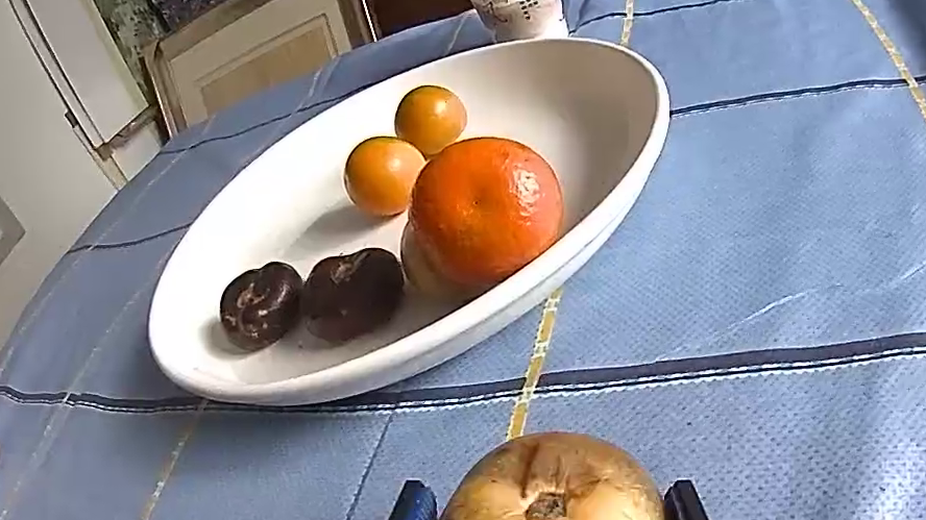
* **gripper opening for the orange seen at (486, 209):** 2 in.
* **the orange seen at (486, 209) depth value:** 7 in.
* **distance between the white plate seen at (585, 102) and the orange seen at (486, 209):** 6 in.
